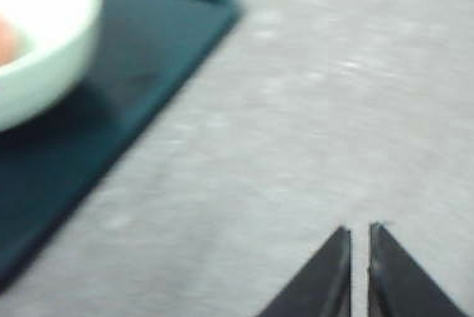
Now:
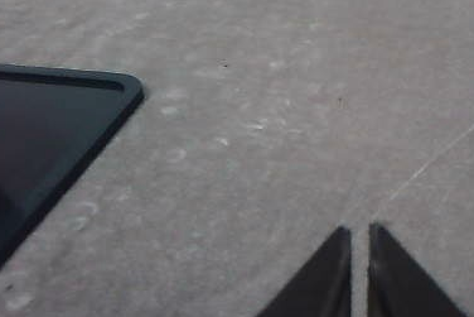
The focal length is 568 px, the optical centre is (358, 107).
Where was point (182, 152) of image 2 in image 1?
[275, 83]
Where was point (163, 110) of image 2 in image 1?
[259, 33]
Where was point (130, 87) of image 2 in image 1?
[228, 4]
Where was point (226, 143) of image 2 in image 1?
[318, 79]
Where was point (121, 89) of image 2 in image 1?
[219, 4]
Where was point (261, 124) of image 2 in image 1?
[355, 62]
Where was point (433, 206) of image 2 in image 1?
out of view
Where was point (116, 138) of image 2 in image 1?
[213, 58]
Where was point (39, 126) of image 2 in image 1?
[141, 36]
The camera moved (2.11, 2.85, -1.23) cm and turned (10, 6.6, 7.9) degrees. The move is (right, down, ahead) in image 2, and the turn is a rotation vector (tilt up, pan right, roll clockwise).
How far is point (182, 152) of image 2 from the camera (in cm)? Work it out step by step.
Match in image 1: (275, 83)
Lens distortion: small
With the camera's turn undone = (275, 83) rotated by (-10, -6.6, -7.9) degrees = (210, 200)
Shift in y = 200 - 152 = 48 px
Pixels from centre = 200 - 107 = 93 px
Depth = (focal length × move down - pixels from centre × move ahead) / shift = (568 × 2.85 - 93 × (-1.23)) / 48 = (1618.8 - (-114.39)) / 48 = 1733.19 / 48 = 36.1 cm
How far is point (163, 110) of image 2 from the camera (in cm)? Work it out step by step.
Match in image 1: (259, 33)
Lens distortion: small
With the camera's turn undone = (259, 33) rotated by (-10, -6.6, -7.9) degrees = (188, 151)
Shift in y = 151 - 110 = 41 px
Pixels from centre = 151 - 107 = 44 px
Depth = (focal length × move down - pixels from centre × move ahead) / shift = (568 × 2.85 - 44 × (-1.23)) / 41 = (1618.8 - (-54.12)) / 41 = 1672.92 / 41 = 40.8 cm
